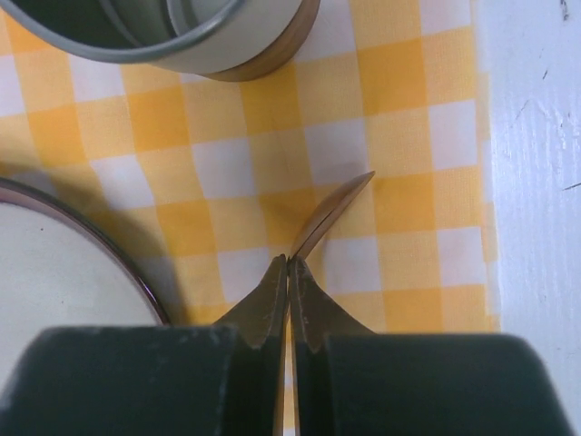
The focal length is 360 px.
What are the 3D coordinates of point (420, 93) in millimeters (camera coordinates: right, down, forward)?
(51, -51, 139)

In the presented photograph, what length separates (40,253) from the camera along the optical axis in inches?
6.86

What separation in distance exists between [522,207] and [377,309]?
75mm

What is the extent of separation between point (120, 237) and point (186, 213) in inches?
1.46

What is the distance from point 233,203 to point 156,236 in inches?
1.66

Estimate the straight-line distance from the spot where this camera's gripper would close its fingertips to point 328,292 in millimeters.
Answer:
28

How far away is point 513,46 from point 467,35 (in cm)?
1.7

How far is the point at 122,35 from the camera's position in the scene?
0.11 meters

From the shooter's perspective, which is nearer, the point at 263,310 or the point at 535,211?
the point at 263,310

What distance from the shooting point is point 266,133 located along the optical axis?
0.15m

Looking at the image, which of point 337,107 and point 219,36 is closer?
point 219,36

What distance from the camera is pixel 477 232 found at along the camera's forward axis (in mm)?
149

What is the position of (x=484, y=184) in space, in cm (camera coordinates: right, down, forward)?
(7.9, -1.6, 14.4)

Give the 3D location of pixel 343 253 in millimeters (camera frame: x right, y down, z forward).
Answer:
(23, 14, 159)

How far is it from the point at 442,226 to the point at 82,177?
0.543 feet

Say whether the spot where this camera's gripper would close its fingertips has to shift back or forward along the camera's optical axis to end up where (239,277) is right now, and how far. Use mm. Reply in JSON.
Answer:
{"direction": "forward", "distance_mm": 19}

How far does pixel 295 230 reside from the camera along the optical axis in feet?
0.52

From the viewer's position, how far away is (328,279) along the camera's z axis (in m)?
0.16

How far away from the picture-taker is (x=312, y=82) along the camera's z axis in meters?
0.14

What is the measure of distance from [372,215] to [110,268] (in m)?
0.13

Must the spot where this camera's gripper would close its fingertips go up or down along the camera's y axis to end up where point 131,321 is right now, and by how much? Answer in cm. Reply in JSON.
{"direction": "down", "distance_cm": 3.2}

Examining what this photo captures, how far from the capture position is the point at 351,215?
15.5cm

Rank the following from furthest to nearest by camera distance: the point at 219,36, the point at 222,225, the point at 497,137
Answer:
the point at 222,225 → the point at 497,137 → the point at 219,36

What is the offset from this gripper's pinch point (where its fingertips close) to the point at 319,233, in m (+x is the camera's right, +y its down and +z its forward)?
(0.013, -0.013, 0.003)

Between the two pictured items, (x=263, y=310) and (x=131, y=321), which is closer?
(x=263, y=310)

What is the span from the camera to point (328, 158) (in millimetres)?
150

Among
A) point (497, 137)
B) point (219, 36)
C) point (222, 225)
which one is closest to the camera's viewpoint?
point (219, 36)
